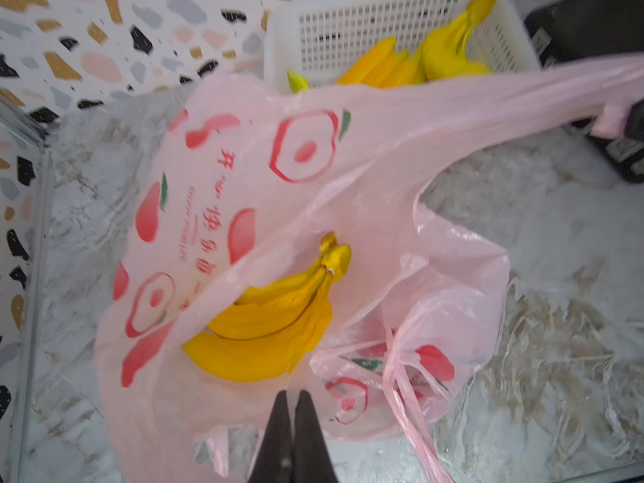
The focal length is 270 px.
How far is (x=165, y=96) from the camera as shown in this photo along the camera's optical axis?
498 millimetres

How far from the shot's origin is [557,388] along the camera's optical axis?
0.34 meters

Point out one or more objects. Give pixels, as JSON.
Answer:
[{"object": "yellow banana", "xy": [269, 326]}]

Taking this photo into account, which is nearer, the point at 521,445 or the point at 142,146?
the point at 521,445

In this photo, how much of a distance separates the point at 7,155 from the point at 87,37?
264mm

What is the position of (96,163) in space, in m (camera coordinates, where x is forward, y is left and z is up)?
(0.451, 0.405, 0.130)

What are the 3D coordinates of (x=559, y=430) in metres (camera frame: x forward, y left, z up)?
(0.330, -0.269, -0.203)

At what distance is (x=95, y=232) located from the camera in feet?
1.34

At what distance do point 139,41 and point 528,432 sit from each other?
78.5cm

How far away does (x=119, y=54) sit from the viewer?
0.46m

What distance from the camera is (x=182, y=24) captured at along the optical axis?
18.18 inches

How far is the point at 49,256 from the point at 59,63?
321 millimetres

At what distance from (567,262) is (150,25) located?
0.72 m

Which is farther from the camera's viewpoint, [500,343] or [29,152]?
[29,152]

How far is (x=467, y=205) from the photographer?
422mm

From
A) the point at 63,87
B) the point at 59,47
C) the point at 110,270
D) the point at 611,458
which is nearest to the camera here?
the point at 611,458

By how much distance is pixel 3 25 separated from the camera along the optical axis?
379 mm

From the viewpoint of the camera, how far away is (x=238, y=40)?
1.681 feet
